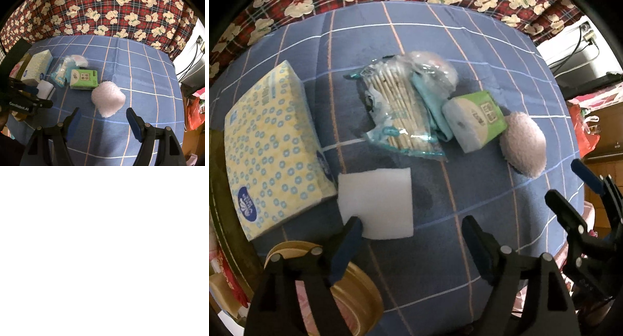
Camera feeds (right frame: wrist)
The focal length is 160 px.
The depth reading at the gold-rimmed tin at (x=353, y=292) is 8.7 cm.
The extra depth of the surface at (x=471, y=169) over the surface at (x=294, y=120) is 8.0 cm.
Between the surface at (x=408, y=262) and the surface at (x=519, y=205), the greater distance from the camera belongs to the surface at (x=519, y=205).
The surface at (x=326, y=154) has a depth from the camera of 13.0 cm.
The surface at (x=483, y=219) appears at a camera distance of 16.1 cm.
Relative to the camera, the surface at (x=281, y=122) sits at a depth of 7.5 cm.
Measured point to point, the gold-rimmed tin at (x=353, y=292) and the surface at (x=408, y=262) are 6.8 cm apart.
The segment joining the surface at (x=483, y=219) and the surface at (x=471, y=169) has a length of 5.9 cm.
